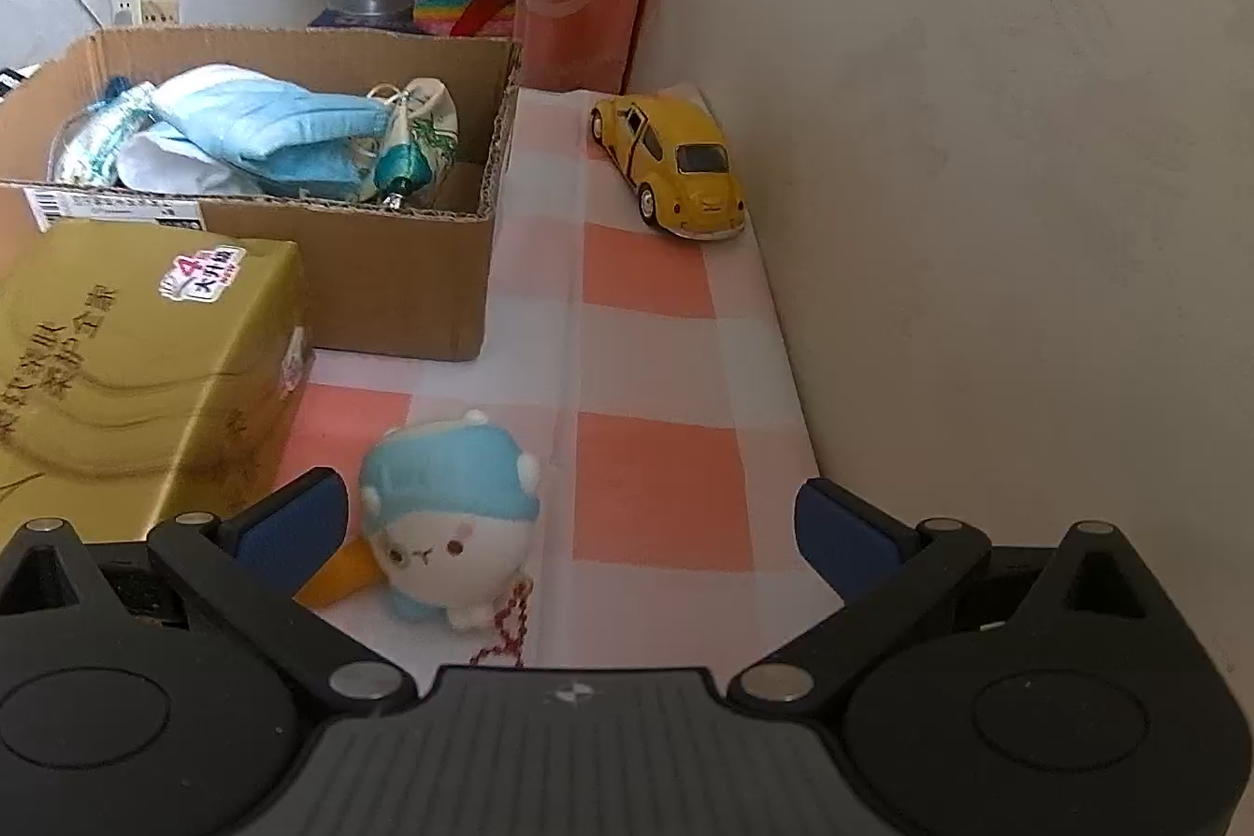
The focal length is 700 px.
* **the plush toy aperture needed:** 0.04 m.
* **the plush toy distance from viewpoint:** 0.15 m.
